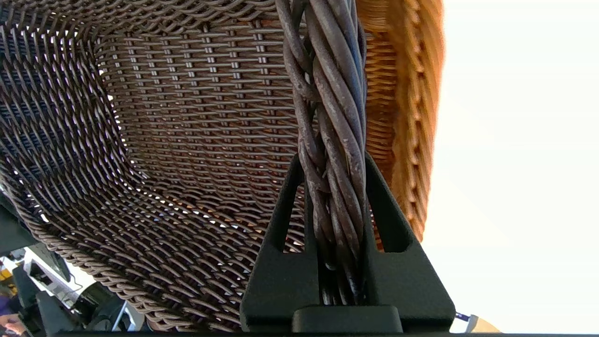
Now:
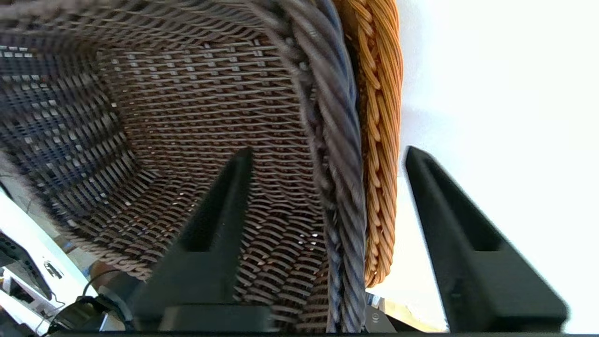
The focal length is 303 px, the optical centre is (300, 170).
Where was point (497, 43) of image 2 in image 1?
[528, 41]
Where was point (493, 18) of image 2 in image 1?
[525, 17]
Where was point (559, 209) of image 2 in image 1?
[582, 205]
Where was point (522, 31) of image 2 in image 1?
[553, 29]
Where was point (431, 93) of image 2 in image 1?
[460, 88]
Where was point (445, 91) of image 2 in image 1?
[473, 86]
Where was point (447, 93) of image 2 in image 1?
[475, 89]
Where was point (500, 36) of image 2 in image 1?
[532, 34]
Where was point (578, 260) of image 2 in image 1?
out of view
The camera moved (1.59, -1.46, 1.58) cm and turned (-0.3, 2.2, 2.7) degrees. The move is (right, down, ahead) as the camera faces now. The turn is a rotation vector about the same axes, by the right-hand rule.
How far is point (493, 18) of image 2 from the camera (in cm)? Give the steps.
Match in image 1: (525, 17)
Lens distortion: small
Corrected for the turn = (525, 17) rotated by (0.3, -2.2, -2.7) degrees = (501, 9)
Shift in y = 9 - 18 = -9 px, too small to triangulate
Estimated depth: about 20.3 cm
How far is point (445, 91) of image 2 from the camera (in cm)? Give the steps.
Match in image 1: (473, 86)
Lens distortion: small
Corrected for the turn = (473, 86) rotated by (0.3, -2.2, -2.7) degrees = (454, 78)
Shift in y = 78 - 91 = -13 px
Pixels from centre = 78 - 170 = -92 px
Depth = (focal length * move down - pixels from centre * move ahead) / shift = (303 * (-1.46) - (-92) * 1.58) / (-13) = (-442.38 - (-145.36)) / (-13) = -297.02 / (-13) = 22.8 cm
